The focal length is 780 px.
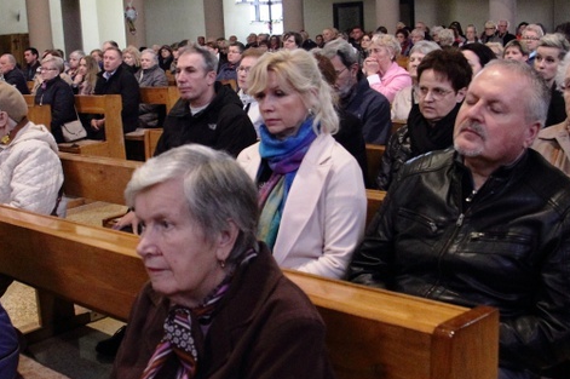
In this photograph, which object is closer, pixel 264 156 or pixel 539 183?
pixel 539 183

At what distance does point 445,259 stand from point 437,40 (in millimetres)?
7481

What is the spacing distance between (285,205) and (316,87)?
1.43ft

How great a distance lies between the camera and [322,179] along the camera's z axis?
8.30 ft

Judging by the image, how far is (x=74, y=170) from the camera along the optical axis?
418cm

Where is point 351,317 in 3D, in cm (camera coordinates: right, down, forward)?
(14, 28, 170)

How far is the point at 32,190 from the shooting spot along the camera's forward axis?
362cm

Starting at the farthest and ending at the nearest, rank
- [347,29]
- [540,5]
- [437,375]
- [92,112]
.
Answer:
1. [347,29]
2. [540,5]
3. [92,112]
4. [437,375]

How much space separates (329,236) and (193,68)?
2163mm

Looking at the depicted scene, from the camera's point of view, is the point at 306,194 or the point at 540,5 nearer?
the point at 306,194

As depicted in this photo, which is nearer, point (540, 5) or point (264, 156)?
point (264, 156)

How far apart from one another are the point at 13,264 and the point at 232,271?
1.54 metres

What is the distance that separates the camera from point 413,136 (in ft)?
11.9

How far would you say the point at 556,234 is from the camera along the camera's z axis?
6.83 feet

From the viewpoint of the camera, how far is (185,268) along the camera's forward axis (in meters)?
1.56

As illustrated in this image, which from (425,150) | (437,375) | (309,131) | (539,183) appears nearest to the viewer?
(437,375)

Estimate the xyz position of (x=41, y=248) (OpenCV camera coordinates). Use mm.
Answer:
(-853, 208, 2692)

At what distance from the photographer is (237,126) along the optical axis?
4.25 metres

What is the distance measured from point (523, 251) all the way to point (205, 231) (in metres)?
0.96

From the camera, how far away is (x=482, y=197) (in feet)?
7.25

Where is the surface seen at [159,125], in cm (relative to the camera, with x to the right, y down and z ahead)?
(-142, -72, 874)

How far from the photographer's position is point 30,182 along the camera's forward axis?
3.63m

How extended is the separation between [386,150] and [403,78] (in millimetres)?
2547
